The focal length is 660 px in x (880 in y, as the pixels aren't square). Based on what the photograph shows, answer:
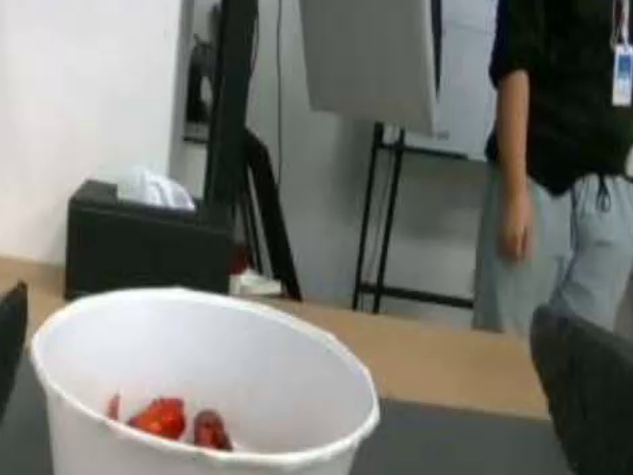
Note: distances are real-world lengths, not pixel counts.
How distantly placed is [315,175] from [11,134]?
2255 millimetres

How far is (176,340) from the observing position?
0.535 m

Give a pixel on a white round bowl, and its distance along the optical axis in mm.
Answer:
(203, 467), 340 mm

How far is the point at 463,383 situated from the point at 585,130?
1273 mm

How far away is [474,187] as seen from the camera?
3174 millimetres

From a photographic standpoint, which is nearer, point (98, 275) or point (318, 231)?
point (98, 275)

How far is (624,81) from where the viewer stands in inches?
74.93

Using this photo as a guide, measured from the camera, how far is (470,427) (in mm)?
677

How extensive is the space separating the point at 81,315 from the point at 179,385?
10.1 centimetres

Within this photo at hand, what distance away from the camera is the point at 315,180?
10.065 ft

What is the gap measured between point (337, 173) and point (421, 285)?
585mm

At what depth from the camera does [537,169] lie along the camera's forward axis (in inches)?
75.93

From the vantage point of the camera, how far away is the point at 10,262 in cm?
84.3

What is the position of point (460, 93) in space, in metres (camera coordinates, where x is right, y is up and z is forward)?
(0.609, 0.461, 2.998)

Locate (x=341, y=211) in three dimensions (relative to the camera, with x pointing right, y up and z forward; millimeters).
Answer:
(105, 88, 3105)

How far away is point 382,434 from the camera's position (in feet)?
2.042

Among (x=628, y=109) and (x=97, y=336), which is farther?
(x=628, y=109)

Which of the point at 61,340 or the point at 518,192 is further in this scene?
the point at 518,192
